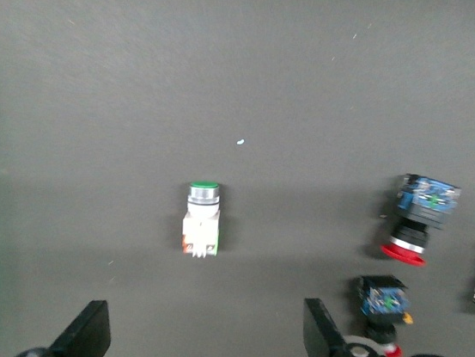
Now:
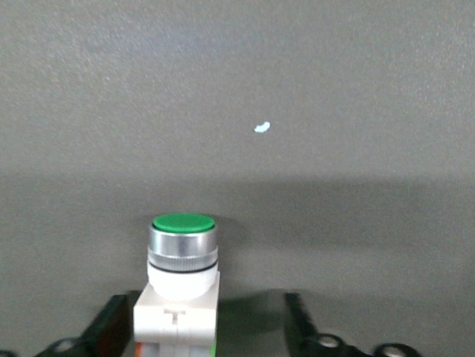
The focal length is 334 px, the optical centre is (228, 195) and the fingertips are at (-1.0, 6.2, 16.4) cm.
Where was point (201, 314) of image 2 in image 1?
[211, 223]
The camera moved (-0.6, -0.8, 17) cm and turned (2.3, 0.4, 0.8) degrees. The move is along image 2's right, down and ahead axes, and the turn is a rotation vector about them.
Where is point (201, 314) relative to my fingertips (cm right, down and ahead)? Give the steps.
In image 1: (211, 223)
Lens distortion: small
With the camera's turn undone = (211, 223) rotated by (-2.3, -0.4, -0.8) degrees = (209, 237)
Disparity in y = 237 − 314 = -77 px
Pixels from centre = 237 − 195 = 42 px
Depth = (focal length × move down − pixels from centre × move ahead) / disparity = (334 × (-0.8) − 42 × 17) / (-77) = (-267.2 − 714) / (-77) = -981.2 / (-77) = 12.7 cm
Right of the camera = (x − centre x) × depth / focal length = (201 − 228) × 12.7 / 334 = -1.0 cm
Down from the camera = (y − centre y) × depth / focal length = (314 − 195) × 12.7 / 334 = 4.5 cm
Offset = (right, down, depth) − fingertips = (-1.0, 4.5, 12.7) − (-1.0, 6.2, 16.4) = (0.0, -1.7, -3.7) cm
Would closing now pinch that exact spot? no
